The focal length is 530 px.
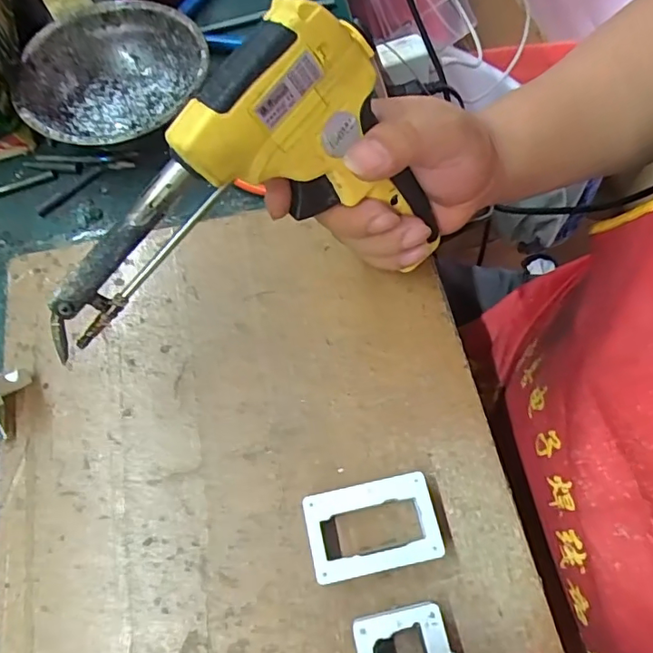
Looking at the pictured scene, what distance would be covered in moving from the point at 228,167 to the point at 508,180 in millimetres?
175

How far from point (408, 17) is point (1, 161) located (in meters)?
0.436

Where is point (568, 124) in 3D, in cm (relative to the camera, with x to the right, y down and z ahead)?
(14.3, -11.9, 31.0)

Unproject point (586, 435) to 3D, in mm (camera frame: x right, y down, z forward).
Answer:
(124, 52, 251)

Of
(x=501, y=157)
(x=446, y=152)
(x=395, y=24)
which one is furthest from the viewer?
(x=395, y=24)

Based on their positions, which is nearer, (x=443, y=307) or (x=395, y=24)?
(x=443, y=307)

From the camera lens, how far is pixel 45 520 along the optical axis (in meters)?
0.271

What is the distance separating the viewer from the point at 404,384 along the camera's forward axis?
29.4 cm

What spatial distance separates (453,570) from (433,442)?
2.45 inches

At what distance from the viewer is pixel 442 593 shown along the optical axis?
0.251m

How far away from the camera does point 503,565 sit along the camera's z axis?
0.834 feet

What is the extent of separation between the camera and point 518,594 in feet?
0.816

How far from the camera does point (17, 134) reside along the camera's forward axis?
0.360 metres

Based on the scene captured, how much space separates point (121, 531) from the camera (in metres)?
0.268

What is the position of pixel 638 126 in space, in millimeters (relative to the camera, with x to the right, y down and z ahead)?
(190, -122, 320)

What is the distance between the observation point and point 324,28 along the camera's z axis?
0.693 feet

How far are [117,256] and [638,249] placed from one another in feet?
0.827

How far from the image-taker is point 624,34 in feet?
1.070

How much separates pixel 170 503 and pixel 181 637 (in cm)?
6.1

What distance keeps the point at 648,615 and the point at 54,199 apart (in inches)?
15.98

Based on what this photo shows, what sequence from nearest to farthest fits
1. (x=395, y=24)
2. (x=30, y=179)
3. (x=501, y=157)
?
(x=501, y=157), (x=30, y=179), (x=395, y=24)

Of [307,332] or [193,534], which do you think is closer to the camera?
[193,534]

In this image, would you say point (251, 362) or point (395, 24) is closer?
point (251, 362)
